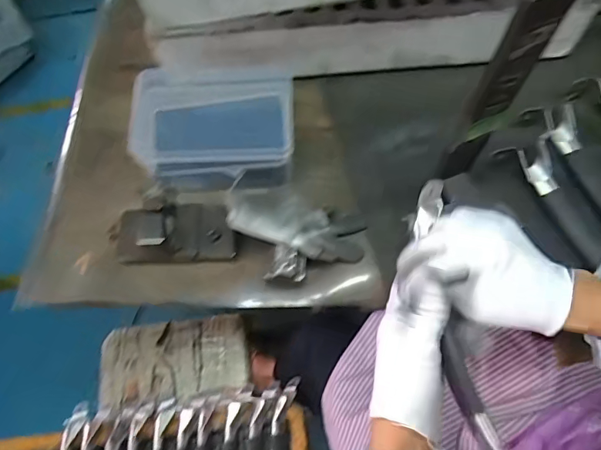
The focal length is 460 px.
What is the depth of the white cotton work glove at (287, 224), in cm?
49.9
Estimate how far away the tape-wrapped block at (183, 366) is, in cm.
86.2
